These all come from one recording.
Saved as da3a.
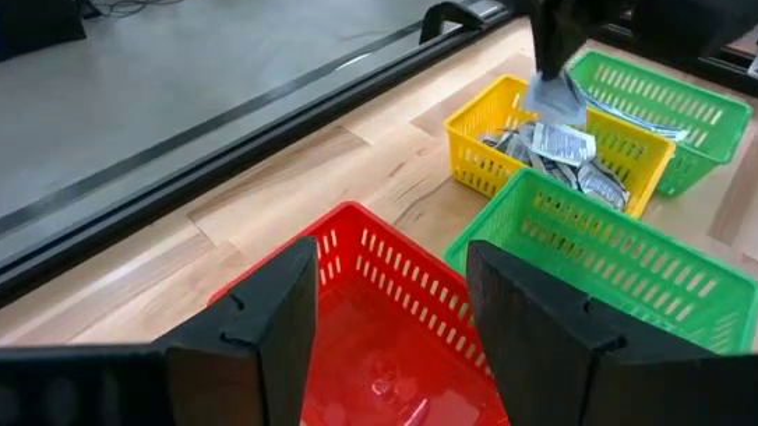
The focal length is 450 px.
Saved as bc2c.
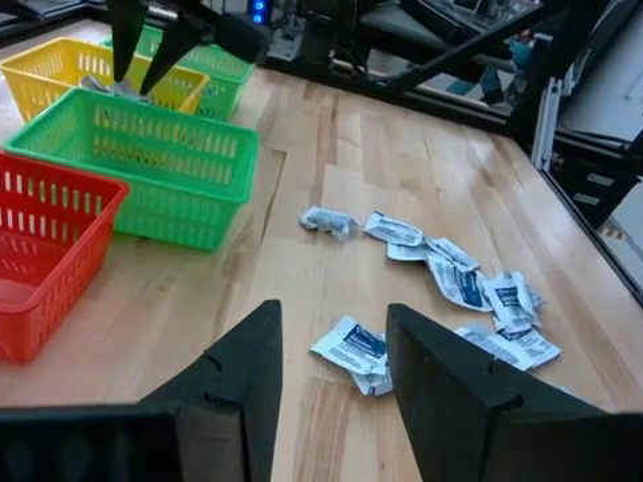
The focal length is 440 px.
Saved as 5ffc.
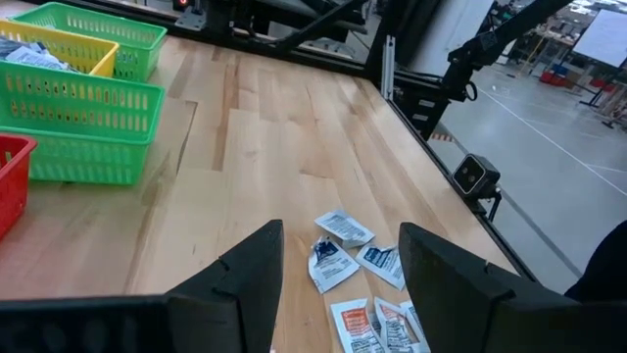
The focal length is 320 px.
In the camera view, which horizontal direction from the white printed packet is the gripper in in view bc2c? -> left
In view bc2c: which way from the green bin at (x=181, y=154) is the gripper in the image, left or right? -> right
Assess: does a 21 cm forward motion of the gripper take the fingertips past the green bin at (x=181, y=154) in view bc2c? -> no
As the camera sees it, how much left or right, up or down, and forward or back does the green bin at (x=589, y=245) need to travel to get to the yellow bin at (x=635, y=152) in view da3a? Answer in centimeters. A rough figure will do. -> 7 cm to the right / 7 cm up / 6 cm forward
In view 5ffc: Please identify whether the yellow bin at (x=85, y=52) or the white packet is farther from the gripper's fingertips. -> the yellow bin
